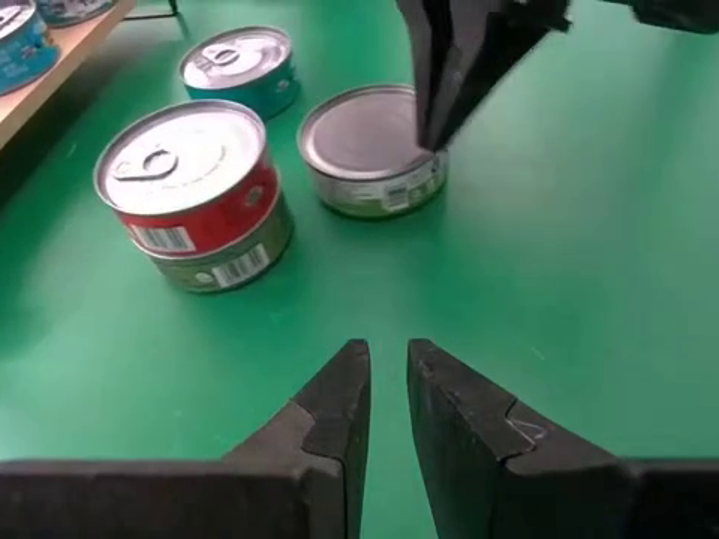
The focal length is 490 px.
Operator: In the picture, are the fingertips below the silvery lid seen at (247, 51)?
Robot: yes
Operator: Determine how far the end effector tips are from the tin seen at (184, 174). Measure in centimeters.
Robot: 16.4 centimeters
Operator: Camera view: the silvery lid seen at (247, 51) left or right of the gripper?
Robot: left
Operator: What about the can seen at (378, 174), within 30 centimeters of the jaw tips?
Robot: yes
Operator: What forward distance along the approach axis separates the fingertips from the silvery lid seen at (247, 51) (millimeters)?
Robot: 294 millimeters
